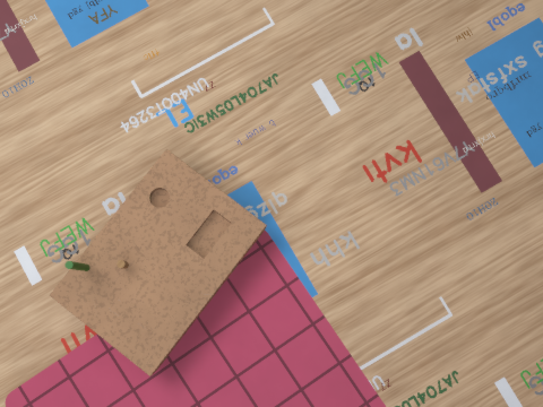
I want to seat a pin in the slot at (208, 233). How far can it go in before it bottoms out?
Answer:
About 1.0 cm
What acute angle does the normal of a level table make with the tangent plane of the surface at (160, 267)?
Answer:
About 90 deg
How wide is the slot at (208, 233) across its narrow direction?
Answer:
About 2.2 cm
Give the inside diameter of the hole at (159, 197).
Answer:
About 2.0 cm
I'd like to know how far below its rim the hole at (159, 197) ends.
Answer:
About 1.0 cm
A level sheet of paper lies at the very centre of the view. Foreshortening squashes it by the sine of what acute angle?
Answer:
About 82 deg
